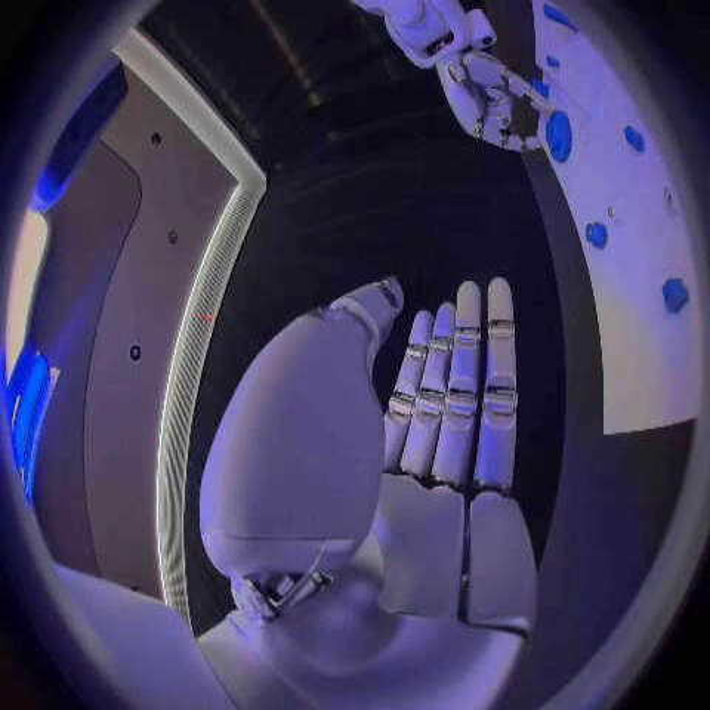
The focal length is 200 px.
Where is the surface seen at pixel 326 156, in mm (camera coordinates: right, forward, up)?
(-205, 1039, 1023)

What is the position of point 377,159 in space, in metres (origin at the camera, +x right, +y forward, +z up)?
(0.099, 0.822, 0.788)

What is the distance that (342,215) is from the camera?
80.2cm

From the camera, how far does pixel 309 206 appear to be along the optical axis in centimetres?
92.6

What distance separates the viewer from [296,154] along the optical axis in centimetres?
118.8

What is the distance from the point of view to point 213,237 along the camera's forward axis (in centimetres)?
99.7

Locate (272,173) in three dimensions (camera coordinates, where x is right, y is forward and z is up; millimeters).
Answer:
(-692, 1290, 1179)

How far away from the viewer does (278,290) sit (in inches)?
32.56

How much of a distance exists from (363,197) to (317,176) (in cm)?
44.3

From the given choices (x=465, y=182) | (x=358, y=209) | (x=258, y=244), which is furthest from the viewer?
(x=258, y=244)

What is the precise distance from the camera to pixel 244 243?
111.0 cm

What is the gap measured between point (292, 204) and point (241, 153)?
0.635 meters

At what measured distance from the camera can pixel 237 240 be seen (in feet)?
3.618

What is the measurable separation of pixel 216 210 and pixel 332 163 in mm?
785

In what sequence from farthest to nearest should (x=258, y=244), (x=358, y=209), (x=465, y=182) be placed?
(x=258, y=244), (x=358, y=209), (x=465, y=182)

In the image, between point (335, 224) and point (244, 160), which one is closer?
point (335, 224)

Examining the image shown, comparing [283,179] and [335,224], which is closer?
[335,224]

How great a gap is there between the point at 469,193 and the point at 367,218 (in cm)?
40.1

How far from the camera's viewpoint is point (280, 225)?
0.986 meters

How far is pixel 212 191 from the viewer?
919 millimetres

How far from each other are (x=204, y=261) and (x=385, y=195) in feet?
3.519

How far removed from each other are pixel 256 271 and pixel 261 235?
0.246 meters
